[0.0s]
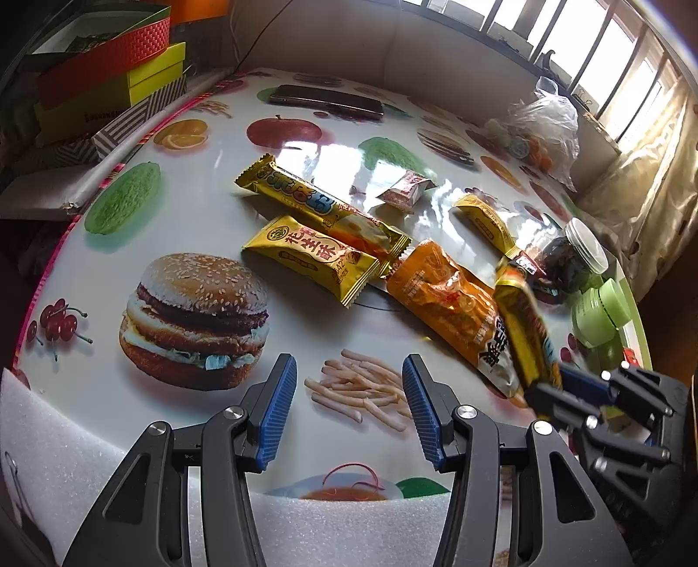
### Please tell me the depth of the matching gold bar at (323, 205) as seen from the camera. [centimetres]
About 17 cm

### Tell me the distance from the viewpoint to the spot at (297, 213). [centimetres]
About 17 cm

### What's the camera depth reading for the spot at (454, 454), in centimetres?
About 6 cm

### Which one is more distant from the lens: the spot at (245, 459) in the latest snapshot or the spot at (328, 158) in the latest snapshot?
The spot at (328, 158) in the latest snapshot

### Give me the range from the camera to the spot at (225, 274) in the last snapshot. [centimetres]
About 15 cm

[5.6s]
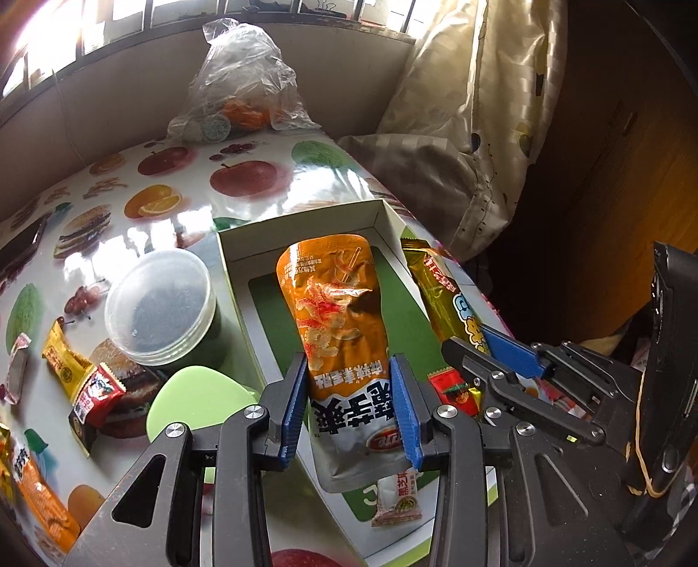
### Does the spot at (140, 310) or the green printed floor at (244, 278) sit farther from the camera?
The green printed floor at (244, 278)

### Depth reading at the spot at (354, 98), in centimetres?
About 50 cm

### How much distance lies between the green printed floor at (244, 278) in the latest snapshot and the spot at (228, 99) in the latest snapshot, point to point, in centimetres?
About 29 cm

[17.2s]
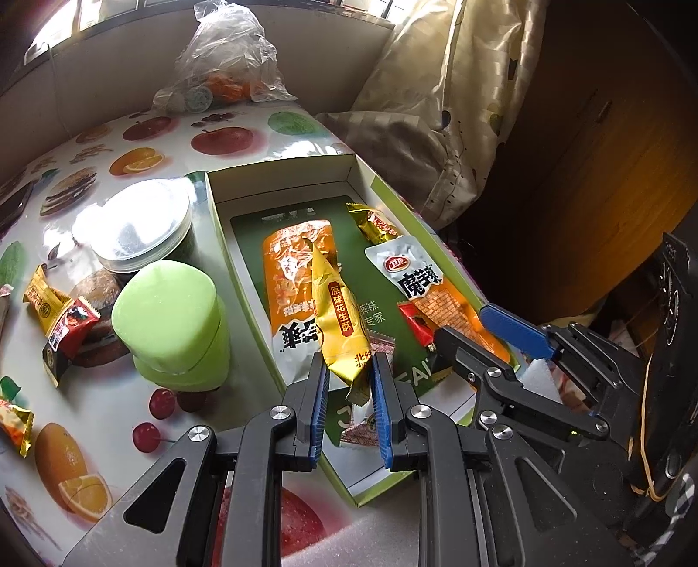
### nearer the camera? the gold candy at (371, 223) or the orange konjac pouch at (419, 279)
The orange konjac pouch

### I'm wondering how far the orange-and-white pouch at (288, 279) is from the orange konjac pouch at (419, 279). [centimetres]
About 9 cm

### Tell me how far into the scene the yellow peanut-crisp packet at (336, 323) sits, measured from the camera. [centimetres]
About 11 cm

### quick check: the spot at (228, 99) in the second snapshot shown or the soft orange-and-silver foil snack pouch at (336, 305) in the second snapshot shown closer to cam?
The soft orange-and-silver foil snack pouch at (336, 305) in the second snapshot shown

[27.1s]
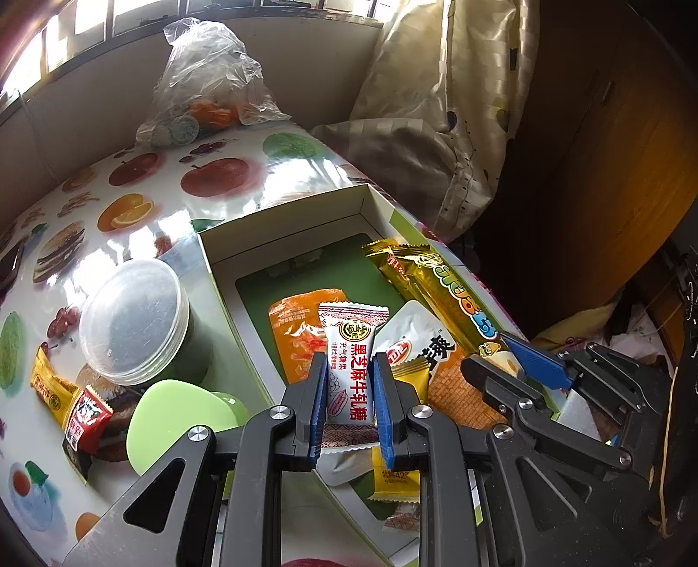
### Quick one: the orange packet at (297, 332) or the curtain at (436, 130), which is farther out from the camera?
The curtain

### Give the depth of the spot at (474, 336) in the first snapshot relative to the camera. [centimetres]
About 16 cm

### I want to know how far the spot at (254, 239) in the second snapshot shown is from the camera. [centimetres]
About 19 cm

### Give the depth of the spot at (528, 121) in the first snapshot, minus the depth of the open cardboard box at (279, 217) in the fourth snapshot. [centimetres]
16 cm

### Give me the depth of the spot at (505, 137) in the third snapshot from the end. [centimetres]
About 41 cm

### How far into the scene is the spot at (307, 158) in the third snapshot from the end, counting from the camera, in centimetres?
About 32 cm

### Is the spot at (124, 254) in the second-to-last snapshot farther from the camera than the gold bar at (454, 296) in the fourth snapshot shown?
No

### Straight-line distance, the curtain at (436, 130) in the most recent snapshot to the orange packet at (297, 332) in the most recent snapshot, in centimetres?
About 53 cm

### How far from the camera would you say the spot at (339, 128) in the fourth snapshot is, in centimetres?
About 51 cm

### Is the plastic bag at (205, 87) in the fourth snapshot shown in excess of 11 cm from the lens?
Yes

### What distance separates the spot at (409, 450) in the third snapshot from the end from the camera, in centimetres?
About 7 cm

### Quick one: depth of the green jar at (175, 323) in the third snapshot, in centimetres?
About 9 cm

